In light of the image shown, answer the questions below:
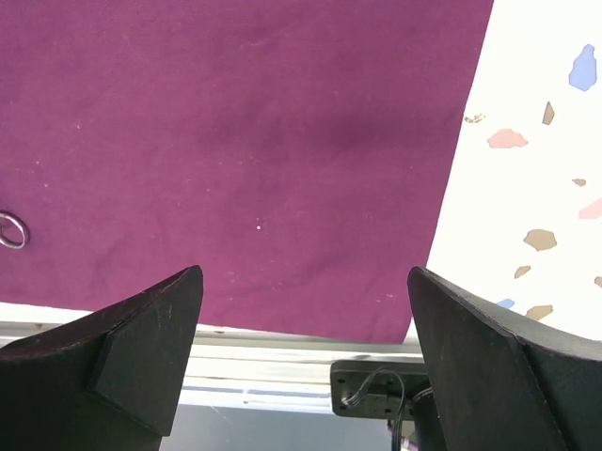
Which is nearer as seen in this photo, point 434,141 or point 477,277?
point 434,141

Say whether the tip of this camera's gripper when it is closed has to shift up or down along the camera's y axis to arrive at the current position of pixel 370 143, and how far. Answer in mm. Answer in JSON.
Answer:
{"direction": "up", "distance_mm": 65}

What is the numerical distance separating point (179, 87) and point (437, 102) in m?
0.133

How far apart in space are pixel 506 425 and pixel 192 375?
1.049 ft

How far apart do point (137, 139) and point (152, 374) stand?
0.505ft

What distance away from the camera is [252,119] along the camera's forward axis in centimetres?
19.8

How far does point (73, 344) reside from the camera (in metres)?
0.073

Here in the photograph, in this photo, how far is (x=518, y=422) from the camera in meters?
0.073

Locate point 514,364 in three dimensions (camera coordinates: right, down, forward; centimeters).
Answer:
(4.1, 2.7, 7.3)

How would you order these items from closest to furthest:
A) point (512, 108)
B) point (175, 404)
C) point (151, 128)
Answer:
1. point (175, 404)
2. point (512, 108)
3. point (151, 128)

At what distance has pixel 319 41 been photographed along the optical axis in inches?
6.84

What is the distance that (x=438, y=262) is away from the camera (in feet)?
0.788

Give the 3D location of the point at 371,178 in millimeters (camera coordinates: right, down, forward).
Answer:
(35, -30, 209)

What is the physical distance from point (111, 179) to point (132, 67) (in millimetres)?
73

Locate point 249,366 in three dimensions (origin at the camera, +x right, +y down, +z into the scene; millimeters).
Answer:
(-52, 119, 324)

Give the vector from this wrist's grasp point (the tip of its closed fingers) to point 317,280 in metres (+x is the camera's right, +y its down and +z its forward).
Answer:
(0.007, 0.016, 0.105)

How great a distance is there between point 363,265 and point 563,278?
0.129 m

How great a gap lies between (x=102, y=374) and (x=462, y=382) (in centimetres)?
8.8

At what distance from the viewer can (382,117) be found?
0.190 m

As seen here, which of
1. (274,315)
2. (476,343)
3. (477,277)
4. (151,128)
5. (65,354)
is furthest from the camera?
(274,315)

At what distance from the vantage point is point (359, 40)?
0.172 meters

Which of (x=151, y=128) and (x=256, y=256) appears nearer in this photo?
(x=151, y=128)

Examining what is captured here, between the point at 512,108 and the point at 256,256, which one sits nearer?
the point at 512,108

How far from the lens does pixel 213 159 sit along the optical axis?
0.214 m

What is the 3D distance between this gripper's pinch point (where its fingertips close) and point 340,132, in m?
0.087

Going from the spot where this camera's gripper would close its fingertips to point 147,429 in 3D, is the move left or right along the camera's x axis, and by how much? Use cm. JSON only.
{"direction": "left", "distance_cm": 4.2}

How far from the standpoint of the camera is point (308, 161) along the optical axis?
20.7cm
